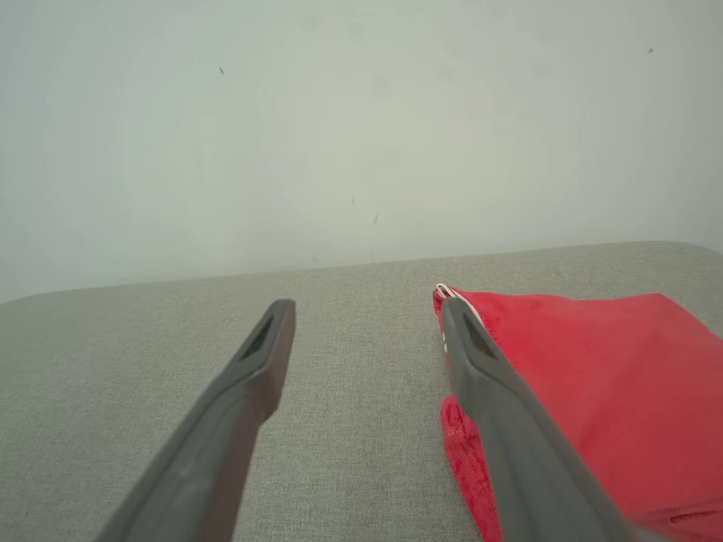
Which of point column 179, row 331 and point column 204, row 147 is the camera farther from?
point column 204, row 147

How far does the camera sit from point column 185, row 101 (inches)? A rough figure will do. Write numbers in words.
twenty-one inches

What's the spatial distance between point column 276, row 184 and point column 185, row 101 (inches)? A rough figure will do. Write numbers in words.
seven inches

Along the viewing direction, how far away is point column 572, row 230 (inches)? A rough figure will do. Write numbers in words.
twenty-three inches

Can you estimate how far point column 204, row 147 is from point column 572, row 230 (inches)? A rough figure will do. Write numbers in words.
twenty-three inches

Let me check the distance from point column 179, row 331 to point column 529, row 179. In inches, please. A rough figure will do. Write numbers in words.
twenty inches

